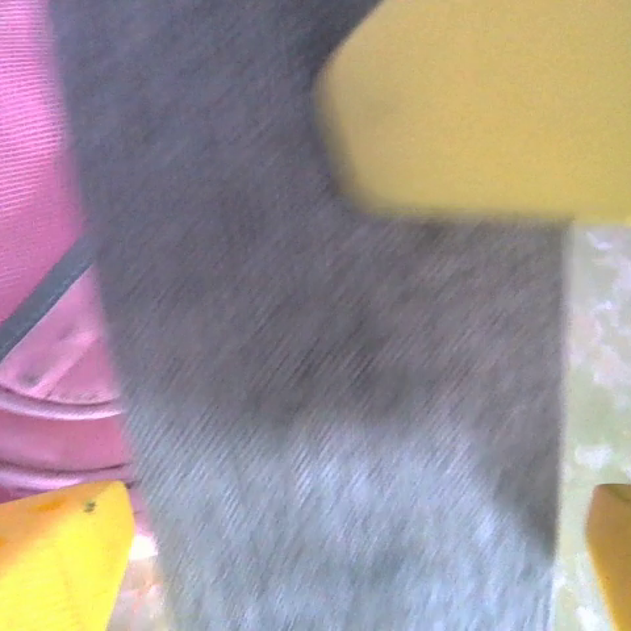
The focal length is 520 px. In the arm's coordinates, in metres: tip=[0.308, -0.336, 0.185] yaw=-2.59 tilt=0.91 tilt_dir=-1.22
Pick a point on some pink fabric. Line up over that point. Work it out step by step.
Pink fabric: pixel (5, 217)
Where the gripper would land: (358, 476)
Offset right in the image ≈ -0.106 m
Offset up in the image ≈ 0.087 m
Image right, in the arm's axes = (cos(yaw), sin(yaw)) = (cos(-2.59), sin(-2.59)) = (-0.852, -0.524)
Image up, in the arm's axes = (-sin(yaw), cos(yaw)) = (0.524, -0.852)
Move = offset right × image right + offset up × image up = -0.106 × (-0.852, -0.524) + 0.087 × (0.524, -0.852) = (0.136, -0.019) m
Goal = tip + move = (0.308, -0.336) + (0.136, -0.019) = (0.444, -0.355) m
Length of the move = √(0.136² + (-0.019)²) = 0.137 m
Already lined up (within 0.02 m)? 0.137 ≥ 0.02, so no
